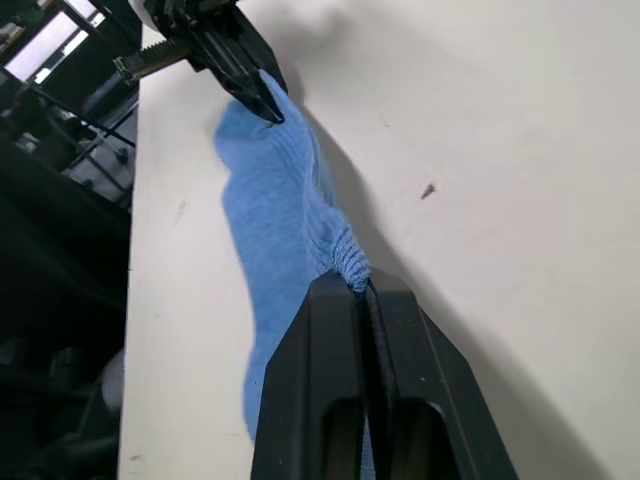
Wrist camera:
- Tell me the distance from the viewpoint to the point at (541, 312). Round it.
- 12 cm
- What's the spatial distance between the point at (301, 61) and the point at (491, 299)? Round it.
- 21 cm
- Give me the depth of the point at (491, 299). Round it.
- 12 cm
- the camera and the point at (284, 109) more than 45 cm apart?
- no
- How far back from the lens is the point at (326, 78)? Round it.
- 24 cm
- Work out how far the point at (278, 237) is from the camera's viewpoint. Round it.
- 17 cm
